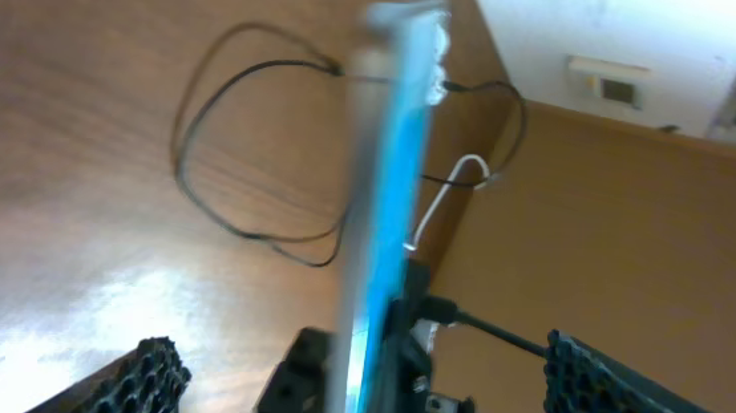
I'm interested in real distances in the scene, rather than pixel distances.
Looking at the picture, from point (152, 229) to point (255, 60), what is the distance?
7.21 inches

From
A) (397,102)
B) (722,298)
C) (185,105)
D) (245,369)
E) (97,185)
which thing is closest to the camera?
(397,102)

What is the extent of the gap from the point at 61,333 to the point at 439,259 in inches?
29.28

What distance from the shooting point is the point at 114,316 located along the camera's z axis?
390mm

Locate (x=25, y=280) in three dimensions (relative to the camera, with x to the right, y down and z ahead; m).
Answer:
(-0.257, 0.056, 0.320)

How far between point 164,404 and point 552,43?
782mm

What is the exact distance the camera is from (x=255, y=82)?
418 mm

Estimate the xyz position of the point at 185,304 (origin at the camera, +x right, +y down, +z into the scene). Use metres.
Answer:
(-0.191, 0.103, 0.450)

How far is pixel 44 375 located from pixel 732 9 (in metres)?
0.794

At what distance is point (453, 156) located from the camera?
2.738ft

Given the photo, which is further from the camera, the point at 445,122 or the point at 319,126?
the point at 445,122

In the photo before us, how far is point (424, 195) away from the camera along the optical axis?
795 mm

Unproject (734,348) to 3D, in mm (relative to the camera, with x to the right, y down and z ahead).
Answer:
(605, 235, 705)

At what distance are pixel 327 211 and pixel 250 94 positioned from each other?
8.33 inches

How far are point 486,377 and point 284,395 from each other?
0.768m

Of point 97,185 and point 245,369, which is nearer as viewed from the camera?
point 97,185

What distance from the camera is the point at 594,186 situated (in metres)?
0.870

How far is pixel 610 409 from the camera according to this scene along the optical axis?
75mm

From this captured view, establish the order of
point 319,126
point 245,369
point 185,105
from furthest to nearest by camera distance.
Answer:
point 245,369, point 319,126, point 185,105

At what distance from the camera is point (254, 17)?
1.286ft

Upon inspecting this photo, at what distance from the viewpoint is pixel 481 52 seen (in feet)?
2.531

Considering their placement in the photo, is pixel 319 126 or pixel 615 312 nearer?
pixel 319 126

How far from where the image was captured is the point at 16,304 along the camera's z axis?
0.321 meters
